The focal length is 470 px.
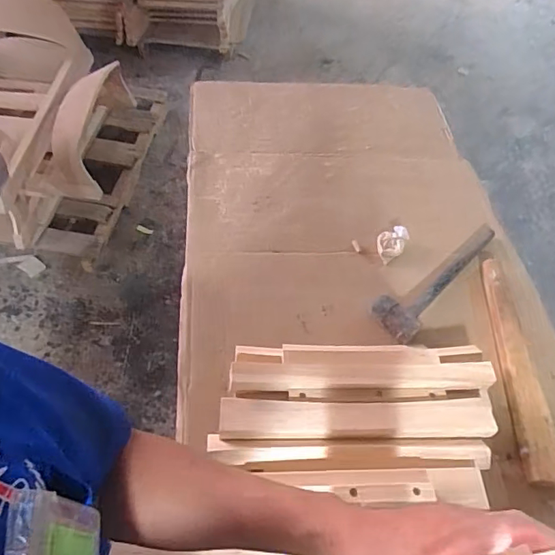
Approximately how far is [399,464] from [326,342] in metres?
0.200

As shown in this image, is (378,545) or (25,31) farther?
(25,31)

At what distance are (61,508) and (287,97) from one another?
97.5cm

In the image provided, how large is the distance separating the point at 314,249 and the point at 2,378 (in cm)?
63.6

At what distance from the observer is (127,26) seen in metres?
2.144

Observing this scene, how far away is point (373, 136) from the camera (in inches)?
41.96

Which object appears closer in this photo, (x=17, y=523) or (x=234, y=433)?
(x=17, y=523)

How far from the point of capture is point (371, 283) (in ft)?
2.733

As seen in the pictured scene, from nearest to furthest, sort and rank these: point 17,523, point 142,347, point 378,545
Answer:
point 17,523, point 378,545, point 142,347

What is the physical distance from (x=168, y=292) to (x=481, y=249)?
3.567 feet

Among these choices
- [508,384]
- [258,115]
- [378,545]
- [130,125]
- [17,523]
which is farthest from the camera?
[130,125]

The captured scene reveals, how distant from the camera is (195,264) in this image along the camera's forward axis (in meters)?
0.822

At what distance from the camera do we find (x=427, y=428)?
2.181ft

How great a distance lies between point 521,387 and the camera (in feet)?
2.435

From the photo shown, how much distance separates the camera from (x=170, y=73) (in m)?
2.300

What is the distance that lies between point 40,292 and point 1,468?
5.049 feet

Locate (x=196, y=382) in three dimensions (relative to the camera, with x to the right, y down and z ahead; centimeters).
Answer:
(-12.1, 15.6, 71.7)

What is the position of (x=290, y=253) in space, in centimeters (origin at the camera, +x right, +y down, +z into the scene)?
(2.4, -4.6, 86.0)

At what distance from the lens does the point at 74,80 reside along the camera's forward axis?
1.687 meters

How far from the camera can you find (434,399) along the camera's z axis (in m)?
0.699

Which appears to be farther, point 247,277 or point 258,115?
point 258,115

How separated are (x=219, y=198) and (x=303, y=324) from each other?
0.306 metres

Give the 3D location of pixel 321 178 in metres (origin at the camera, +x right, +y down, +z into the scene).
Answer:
(0.091, -0.206, 0.968)
